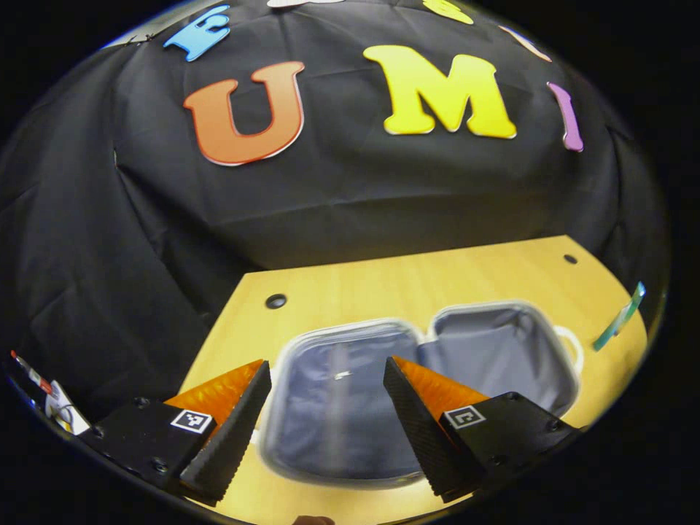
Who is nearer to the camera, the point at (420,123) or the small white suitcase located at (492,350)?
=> The small white suitcase located at (492,350)
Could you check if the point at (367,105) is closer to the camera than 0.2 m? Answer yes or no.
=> No
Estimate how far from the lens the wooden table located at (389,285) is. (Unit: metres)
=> 0.477 m
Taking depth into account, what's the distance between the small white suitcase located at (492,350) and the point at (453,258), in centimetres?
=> 29.1 cm
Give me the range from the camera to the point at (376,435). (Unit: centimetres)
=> 19.4 cm
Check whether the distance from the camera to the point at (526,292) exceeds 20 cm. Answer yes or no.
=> Yes
